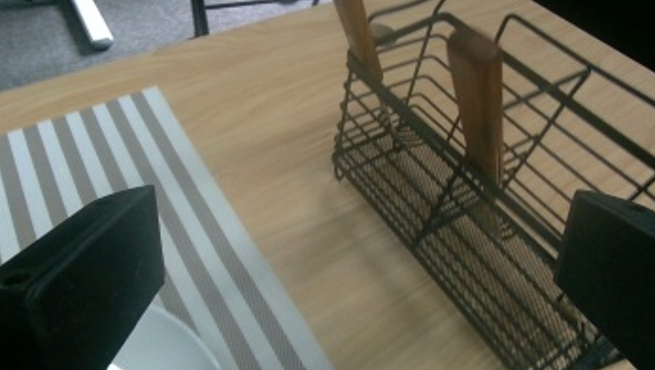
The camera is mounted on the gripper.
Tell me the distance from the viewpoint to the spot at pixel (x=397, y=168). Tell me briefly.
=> From the viewpoint of this photo, the spot at pixel (x=397, y=168) is 33.4 cm away.
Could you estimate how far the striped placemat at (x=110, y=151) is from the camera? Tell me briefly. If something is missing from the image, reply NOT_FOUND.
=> From the lens, the striped placemat at (x=110, y=151) is about 33.1 cm away.
